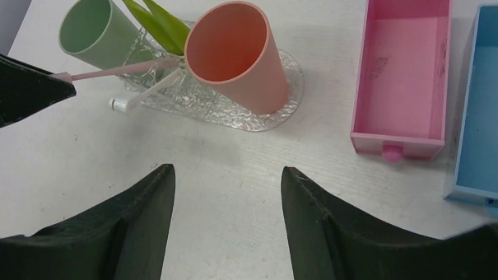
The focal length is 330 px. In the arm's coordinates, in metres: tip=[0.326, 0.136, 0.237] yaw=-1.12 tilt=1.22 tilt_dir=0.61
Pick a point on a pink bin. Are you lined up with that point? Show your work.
Pink bin: at (400, 109)
Where the gripper would land, going straight down: (314, 212)
Error right in the image ≈ 0.100 m
Error up in the image ≈ 0.106 m
Image right, in the arm's axes = (cos(yaw), sin(yaw)) = (cos(-1.12), sin(-1.12)) = (0.436, -0.900)
Image up, in the arm's axes = (-sin(yaw), cos(yaw)) = (0.900, 0.436)
Move = error right · image right + error up · image up = 0.100 · (0.436, -0.900) + 0.106 · (0.900, 0.436) = (0.139, -0.044) m
New position = tip + move = (0.326, 0.136) + (0.139, -0.044) = (0.465, 0.092) m
Distance to move = √(0.139² + (-0.044)²) = 0.146 m
Lined up (within 0.02 m)? 0.146 ≥ 0.02, so no
